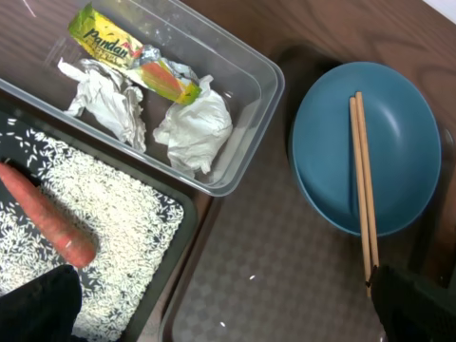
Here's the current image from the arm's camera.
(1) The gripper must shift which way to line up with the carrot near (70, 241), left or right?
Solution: My answer: left.
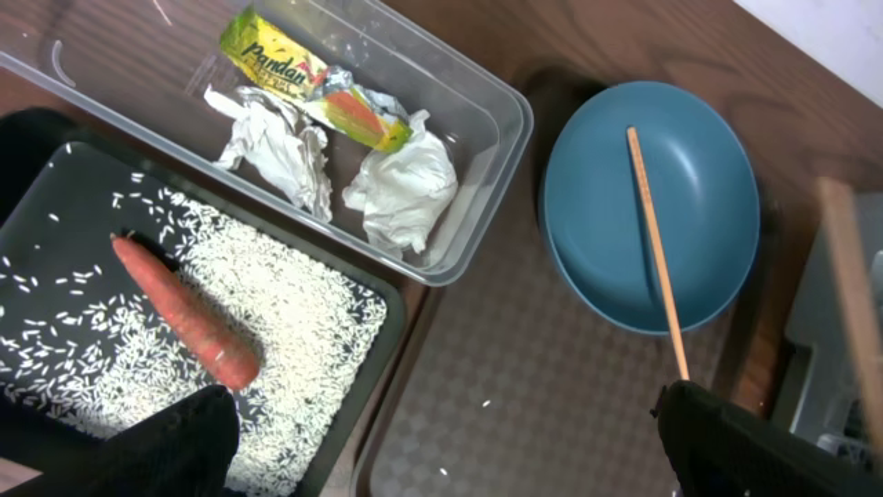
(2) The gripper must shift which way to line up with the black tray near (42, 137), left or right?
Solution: My answer: left.
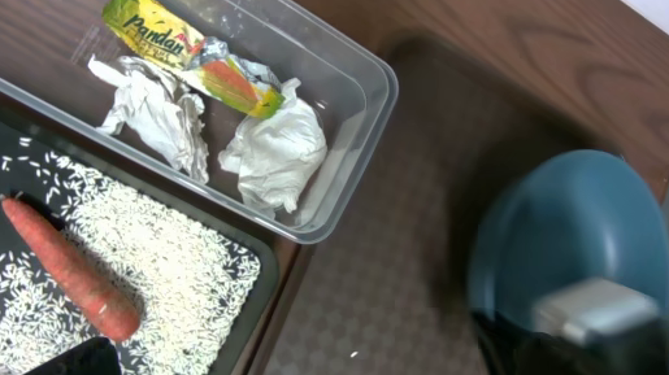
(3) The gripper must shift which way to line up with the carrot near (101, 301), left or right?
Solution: My answer: left.
